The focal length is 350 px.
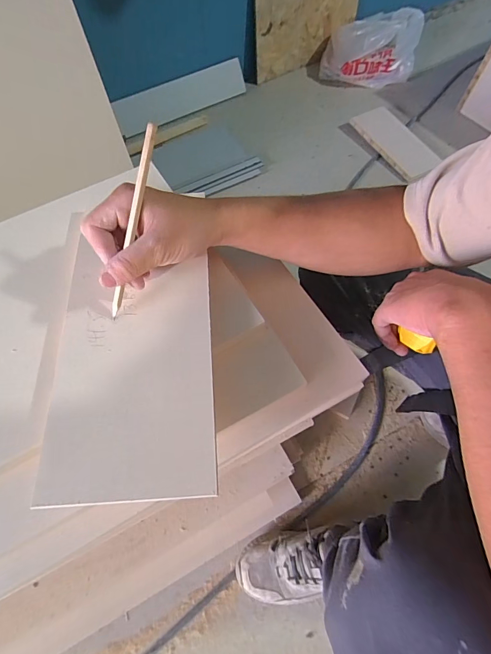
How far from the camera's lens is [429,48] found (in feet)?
4.620

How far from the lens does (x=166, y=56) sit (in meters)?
1.185

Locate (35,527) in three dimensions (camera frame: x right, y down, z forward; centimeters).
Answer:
(-17.3, 16.3, 28.7)

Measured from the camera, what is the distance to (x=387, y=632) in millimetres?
247

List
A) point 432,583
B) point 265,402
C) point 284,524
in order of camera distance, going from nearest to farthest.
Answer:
point 432,583 < point 265,402 < point 284,524

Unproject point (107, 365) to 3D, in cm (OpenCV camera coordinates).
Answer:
(-11.8, 3.2, 29.6)

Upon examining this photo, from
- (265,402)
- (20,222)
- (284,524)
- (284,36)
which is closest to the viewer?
(265,402)

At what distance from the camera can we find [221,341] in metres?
0.342

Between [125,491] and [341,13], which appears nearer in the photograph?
[125,491]

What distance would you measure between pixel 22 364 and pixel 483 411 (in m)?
0.371

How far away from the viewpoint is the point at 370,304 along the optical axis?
0.580 metres

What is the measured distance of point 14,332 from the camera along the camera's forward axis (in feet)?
1.073

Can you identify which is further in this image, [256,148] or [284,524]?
[256,148]

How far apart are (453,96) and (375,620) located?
1.536 meters

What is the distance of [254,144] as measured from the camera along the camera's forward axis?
1.148 m

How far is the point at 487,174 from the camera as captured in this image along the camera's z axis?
0.981 feet

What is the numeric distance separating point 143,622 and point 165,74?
5.156 ft

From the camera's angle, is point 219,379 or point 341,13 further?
point 341,13

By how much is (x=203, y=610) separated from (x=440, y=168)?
30.15 inches

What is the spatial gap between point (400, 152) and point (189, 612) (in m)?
1.308

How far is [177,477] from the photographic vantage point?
26.2cm

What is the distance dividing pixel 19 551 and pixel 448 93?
1649mm

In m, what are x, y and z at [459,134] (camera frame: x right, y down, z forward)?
(0.701, -0.639, 1.183)
